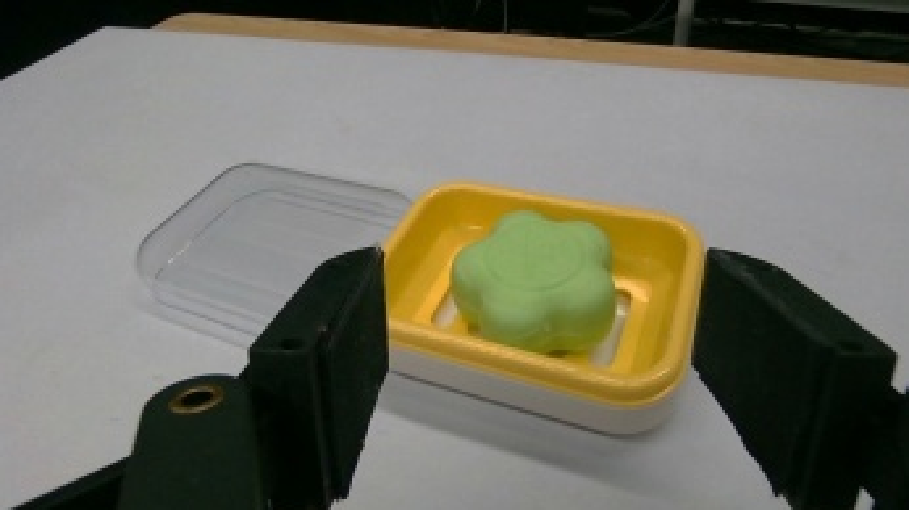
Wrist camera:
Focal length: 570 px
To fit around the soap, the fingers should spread 2.5 inches.
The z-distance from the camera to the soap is 8.3 inches.
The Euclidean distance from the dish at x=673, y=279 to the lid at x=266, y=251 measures 8.3 inches.
